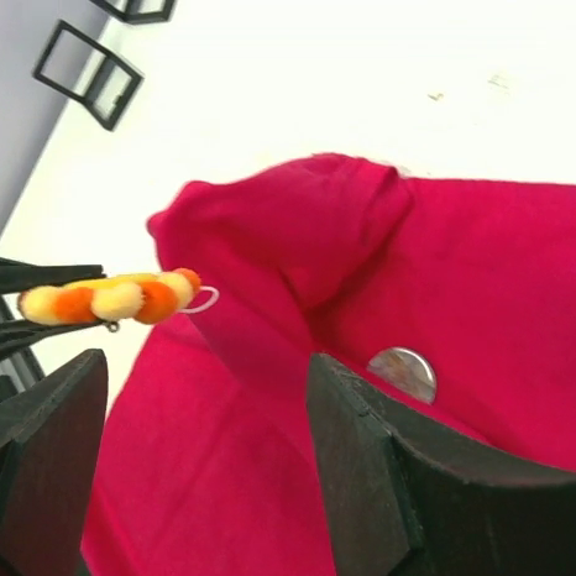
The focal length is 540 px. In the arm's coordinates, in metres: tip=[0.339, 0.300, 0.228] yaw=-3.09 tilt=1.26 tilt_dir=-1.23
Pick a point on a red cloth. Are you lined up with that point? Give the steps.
Red cloth: at (560, 289)
Going straight down, the gripper lands at: (457, 405)
Error right in the picture ~ 0.061 m
Error up in the picture ~ 0.057 m
Picture right, in the arm's axes = (cos(yaw), sin(yaw)) = (cos(-3.09), sin(-3.09)) = (-0.999, -0.052)
Picture up, in the arm's axes = (-sin(yaw), cos(yaw)) = (0.052, -0.999)
Move = error right * picture right + error up * picture up = 0.061 * (-0.999, -0.052) + 0.057 * (0.052, -0.999) = (-0.058, -0.060) m
Goal = tip + move = (0.339, 0.300) + (-0.058, -0.060) = (0.281, 0.240) m
Distance to move = sqrt((-0.058)**2 + (-0.060)**2) = 0.083 m
Lined up (within 0.02 m)? 0.083 >= 0.02, so no
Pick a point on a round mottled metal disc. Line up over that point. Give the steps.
Round mottled metal disc: at (399, 365)
Going straight down, the gripper lands at: (457, 405)
Error right in the picture ~ -0.030 m
Error up in the picture ~ 0.026 m
Picture right, in the arm's axes = (cos(yaw), sin(yaw)) = (cos(-3.09), sin(-3.09)) = (-0.999, -0.052)
Picture up, in the arm's axes = (-sin(yaw), cos(yaw)) = (0.052, -0.999)
Move = error right * picture right + error up * picture up = -0.030 * (-0.999, -0.052) + 0.026 * (0.052, -0.999) = (0.031, -0.024) m
Goal = tip + move = (0.339, 0.300) + (0.031, -0.024) = (0.370, 0.276) m
Distance to move = sqrt(0.031**2 + (-0.024)**2) = 0.039 m
Lined up to begin with (within 0.02 m)? 0.039 >= 0.02, so no
